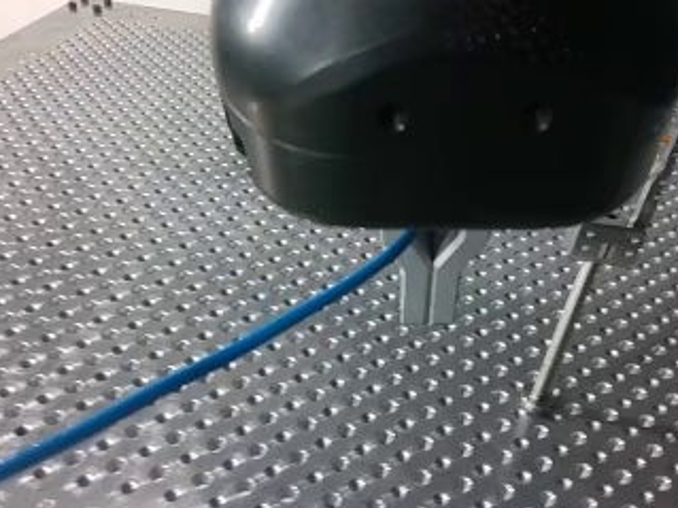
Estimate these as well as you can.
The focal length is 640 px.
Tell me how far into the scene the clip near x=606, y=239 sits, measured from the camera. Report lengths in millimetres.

271 mm.

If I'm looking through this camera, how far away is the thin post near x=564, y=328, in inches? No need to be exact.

12 in.

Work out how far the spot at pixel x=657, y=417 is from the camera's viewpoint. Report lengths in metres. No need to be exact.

0.34 m.

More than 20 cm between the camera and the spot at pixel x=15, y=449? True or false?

True.

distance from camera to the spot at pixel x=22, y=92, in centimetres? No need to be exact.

61 cm.

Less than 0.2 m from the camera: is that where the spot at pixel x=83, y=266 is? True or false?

False.

